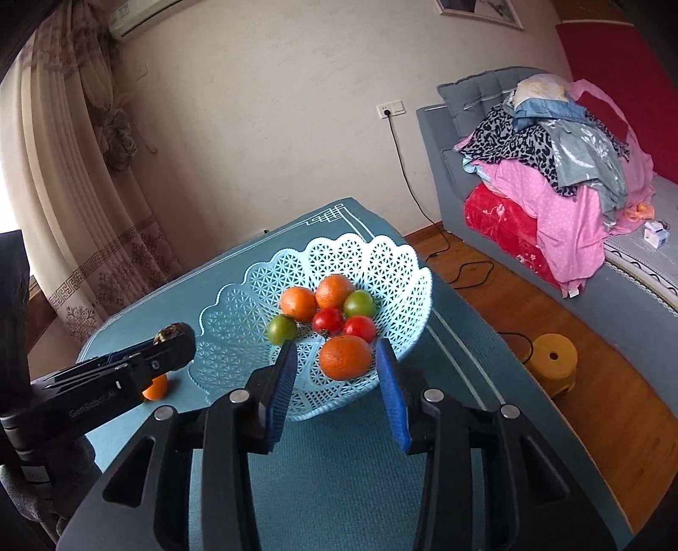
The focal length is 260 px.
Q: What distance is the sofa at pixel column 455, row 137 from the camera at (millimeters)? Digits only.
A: 1317
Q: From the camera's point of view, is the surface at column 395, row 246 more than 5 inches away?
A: Yep.
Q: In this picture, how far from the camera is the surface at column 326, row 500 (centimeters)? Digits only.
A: 12.3
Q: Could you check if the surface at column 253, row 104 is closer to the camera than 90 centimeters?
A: Nope.
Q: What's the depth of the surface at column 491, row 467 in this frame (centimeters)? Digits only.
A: 5.1
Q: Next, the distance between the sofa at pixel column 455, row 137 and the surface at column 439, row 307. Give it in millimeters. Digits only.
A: 1554
